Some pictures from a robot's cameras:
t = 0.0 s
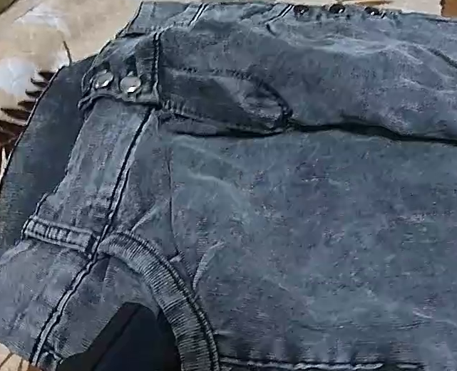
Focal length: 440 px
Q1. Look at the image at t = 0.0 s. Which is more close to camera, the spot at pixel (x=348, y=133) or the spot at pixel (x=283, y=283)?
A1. The spot at pixel (x=283, y=283)

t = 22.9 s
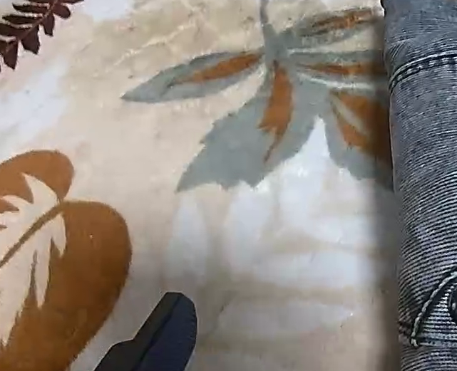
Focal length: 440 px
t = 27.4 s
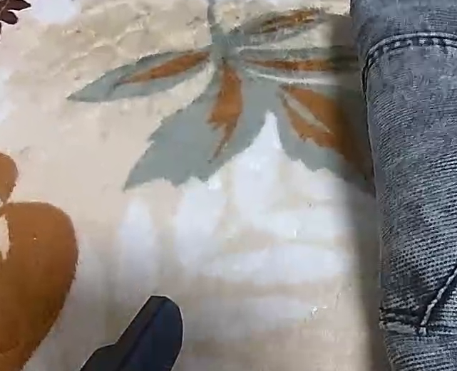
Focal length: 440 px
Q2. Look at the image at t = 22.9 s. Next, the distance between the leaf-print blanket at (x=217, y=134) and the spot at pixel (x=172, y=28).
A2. Approx. 9.2 cm

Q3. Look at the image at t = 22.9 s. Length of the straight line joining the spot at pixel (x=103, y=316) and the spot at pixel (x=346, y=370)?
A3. Approx. 8.8 cm

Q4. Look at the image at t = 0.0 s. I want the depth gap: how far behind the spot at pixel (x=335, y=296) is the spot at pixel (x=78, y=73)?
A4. Approx. 14.0 cm

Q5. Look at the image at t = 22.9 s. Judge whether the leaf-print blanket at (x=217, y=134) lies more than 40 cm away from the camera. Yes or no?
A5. No

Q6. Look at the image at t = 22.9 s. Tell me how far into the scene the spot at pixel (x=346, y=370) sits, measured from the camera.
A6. Approx. 12.9 cm

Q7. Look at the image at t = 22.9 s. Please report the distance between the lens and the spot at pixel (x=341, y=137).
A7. Approx. 18.5 cm

